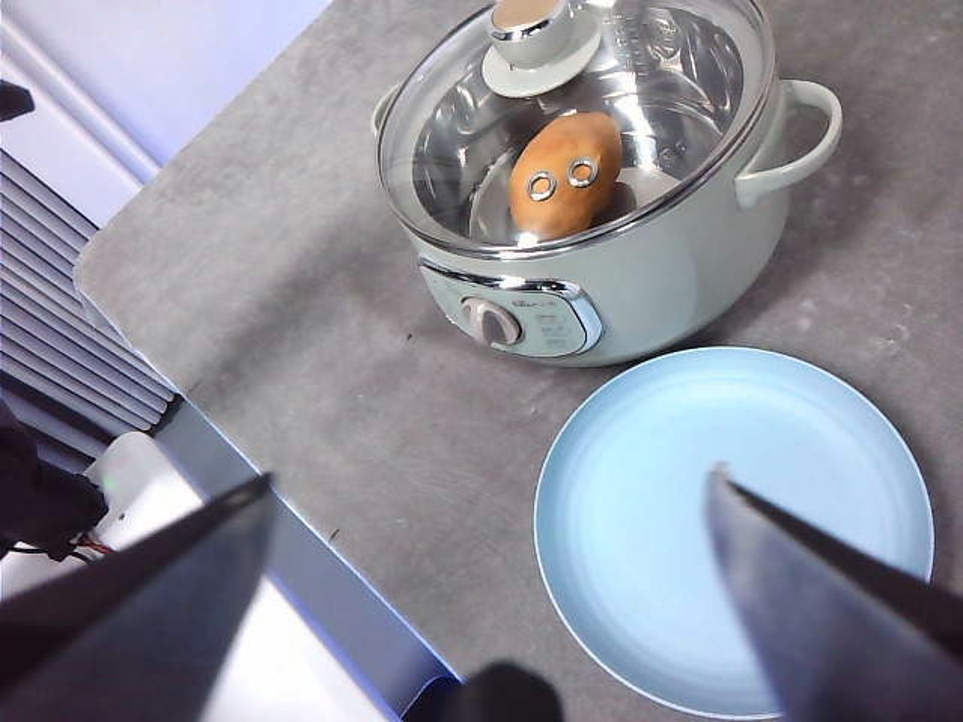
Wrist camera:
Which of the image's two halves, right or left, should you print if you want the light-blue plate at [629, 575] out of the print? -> left
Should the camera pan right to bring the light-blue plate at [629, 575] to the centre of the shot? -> yes
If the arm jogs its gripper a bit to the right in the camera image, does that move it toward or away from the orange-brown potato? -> toward
